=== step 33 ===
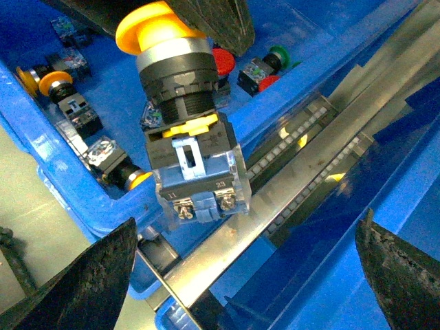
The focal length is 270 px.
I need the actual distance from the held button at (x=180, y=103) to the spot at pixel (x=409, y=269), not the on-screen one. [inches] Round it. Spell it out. four inches
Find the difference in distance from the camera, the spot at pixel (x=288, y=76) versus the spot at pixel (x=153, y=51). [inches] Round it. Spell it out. four inches
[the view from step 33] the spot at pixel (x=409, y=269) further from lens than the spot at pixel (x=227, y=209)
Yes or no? no
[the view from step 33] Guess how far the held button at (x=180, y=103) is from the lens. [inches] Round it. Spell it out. four inches
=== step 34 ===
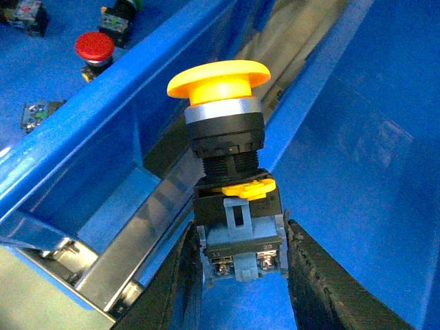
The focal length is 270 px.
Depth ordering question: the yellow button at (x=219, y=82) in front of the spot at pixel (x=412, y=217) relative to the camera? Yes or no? yes
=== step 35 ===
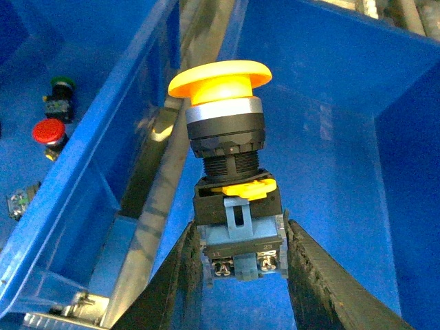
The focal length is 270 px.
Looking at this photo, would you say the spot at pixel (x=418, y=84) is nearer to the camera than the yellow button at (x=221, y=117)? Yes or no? no
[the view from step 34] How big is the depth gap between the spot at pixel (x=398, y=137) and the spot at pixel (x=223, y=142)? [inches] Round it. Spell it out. fourteen inches
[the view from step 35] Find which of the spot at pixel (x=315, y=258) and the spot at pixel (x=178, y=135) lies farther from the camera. the spot at pixel (x=178, y=135)
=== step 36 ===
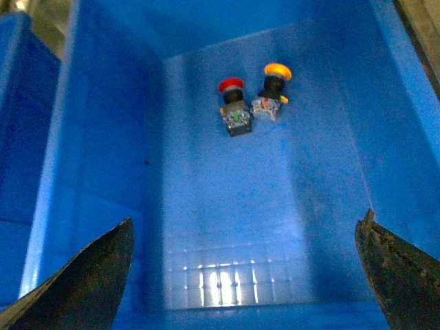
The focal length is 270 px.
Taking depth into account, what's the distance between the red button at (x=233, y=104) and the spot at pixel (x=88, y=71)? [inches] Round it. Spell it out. eight inches
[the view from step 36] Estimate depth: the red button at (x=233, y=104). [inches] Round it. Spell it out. sixteen inches
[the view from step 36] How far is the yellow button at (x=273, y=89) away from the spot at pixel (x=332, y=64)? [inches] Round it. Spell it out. four inches
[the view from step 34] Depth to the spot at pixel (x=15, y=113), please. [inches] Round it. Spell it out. thirteen inches
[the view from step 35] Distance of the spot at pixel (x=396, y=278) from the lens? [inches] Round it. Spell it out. fifteen inches
